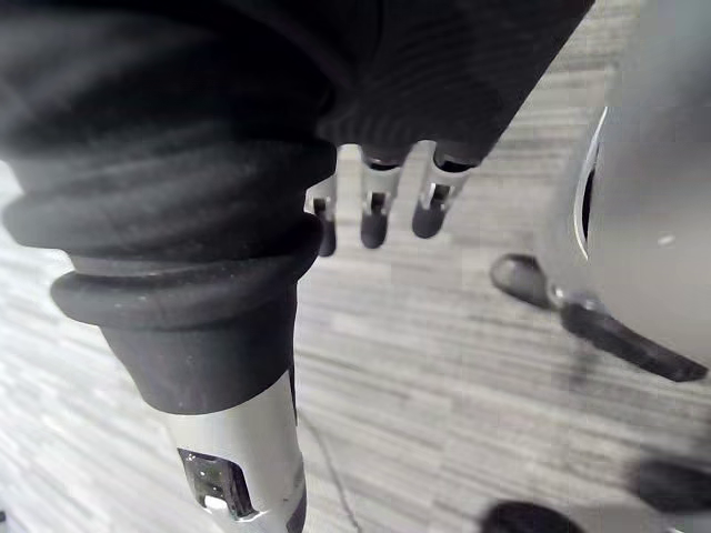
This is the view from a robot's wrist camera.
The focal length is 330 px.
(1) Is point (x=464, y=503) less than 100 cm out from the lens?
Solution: Yes
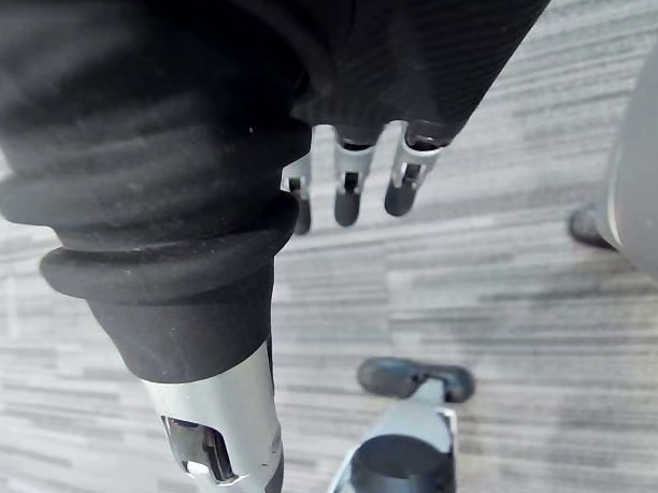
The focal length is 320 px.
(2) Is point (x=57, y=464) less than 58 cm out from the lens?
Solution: No
